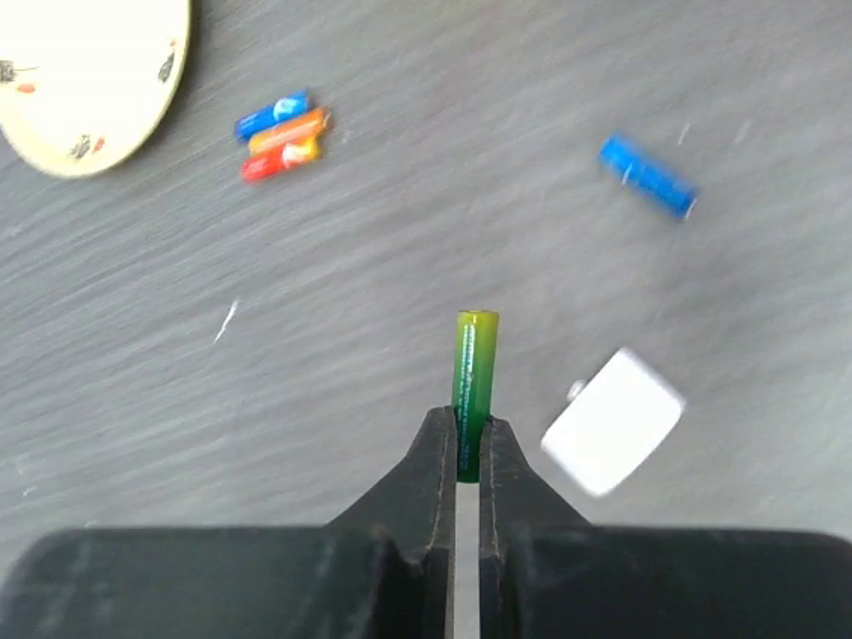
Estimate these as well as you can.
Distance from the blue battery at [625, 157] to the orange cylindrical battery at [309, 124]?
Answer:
14.7 centimetres
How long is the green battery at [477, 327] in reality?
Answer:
4.1 centimetres
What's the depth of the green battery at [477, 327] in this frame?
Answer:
14.3 centimetres
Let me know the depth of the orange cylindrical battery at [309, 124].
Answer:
27.4 centimetres
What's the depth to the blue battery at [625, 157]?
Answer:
22.8 centimetres
